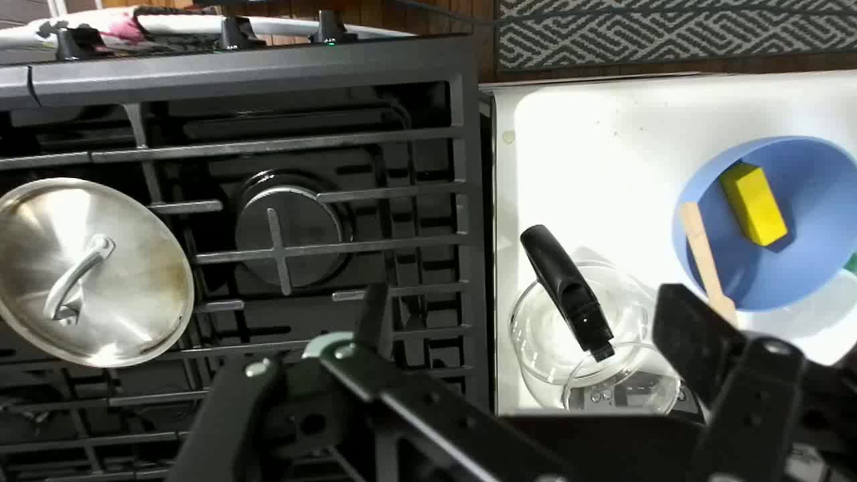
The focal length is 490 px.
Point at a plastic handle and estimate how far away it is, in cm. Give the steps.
Pixel: (565, 287)
Edge pixels: (528, 228), (610, 356)
Span in the image = sqrt((610 - 528)^2 + (356 - 228)^2) = 152 px
Real span ≈ 13.2 cm
Depth = focal length * real span / span in the image = 490 * 13.2 / 152 = 42.6 cm
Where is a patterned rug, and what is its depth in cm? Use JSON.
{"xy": [677, 33], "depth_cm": 125.9}
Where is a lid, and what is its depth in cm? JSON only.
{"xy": [134, 274], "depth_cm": 46.0}
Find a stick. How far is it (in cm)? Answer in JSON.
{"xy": [703, 257], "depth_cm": 45.7}
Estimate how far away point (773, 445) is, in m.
0.078
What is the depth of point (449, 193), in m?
0.480
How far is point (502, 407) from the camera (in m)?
0.574
